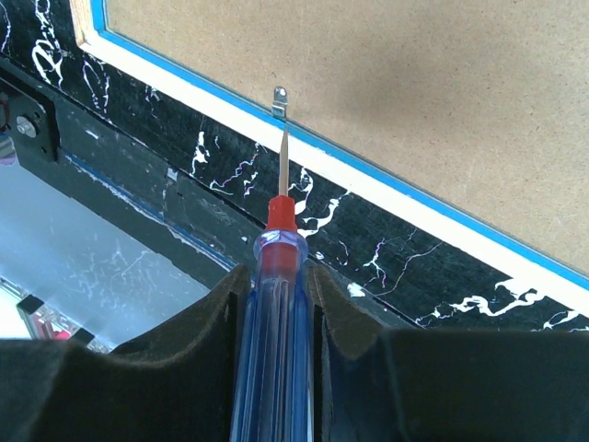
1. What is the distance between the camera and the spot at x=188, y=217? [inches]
roughly 13.2 in
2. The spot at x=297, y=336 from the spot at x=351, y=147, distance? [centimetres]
roughly 11.9 cm
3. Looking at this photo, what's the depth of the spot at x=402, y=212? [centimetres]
roughly 20.8 cm
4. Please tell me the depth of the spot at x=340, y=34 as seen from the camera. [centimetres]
roughly 17.6 cm
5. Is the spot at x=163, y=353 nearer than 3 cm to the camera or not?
no
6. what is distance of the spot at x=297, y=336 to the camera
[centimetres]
roughly 12.0 cm
